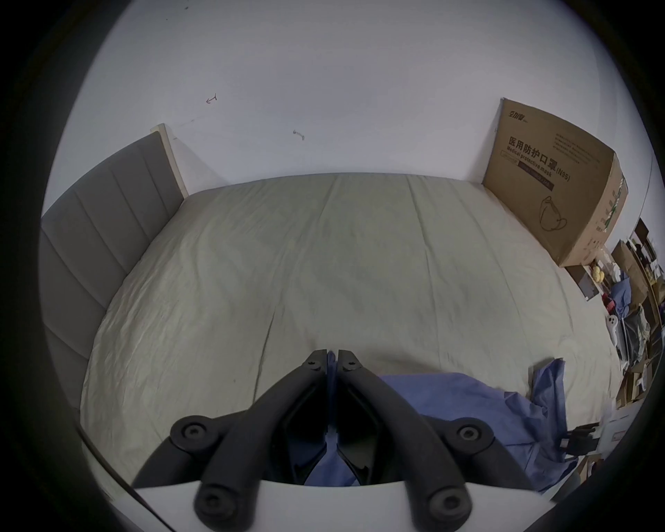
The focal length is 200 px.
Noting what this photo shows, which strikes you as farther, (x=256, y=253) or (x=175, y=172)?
(x=175, y=172)

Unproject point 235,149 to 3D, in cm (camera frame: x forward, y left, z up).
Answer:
(65.3, 40.1, 48.4)

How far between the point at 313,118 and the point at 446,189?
1.929 feet

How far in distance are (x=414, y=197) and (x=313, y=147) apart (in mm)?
434

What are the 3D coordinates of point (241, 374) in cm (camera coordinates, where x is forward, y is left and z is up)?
(24.8, 13.9, -16.4)

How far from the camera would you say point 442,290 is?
1.129 ft

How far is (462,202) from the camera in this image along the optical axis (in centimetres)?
59.9

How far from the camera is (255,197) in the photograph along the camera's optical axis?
623 mm

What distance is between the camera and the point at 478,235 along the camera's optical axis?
46.4 centimetres

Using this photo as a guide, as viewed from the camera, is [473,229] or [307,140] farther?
[307,140]

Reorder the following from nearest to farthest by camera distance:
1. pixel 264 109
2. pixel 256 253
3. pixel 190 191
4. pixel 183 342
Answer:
1. pixel 183 342
2. pixel 256 253
3. pixel 264 109
4. pixel 190 191

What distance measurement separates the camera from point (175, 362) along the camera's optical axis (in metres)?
0.247

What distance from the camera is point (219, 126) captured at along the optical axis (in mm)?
566

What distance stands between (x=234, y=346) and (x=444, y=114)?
1.024m

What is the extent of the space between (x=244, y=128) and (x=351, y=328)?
2.624 ft

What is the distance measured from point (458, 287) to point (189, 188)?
1.106 meters

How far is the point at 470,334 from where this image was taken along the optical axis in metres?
0.277

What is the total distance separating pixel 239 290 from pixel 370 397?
0.353m

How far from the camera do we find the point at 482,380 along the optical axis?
0.219 metres

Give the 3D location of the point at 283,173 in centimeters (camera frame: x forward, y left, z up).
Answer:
(75.6, 20.8, 39.8)

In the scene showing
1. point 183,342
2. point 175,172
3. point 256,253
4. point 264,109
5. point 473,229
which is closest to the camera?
point 183,342

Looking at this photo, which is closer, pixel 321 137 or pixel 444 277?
pixel 444 277

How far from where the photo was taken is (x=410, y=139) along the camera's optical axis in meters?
0.662
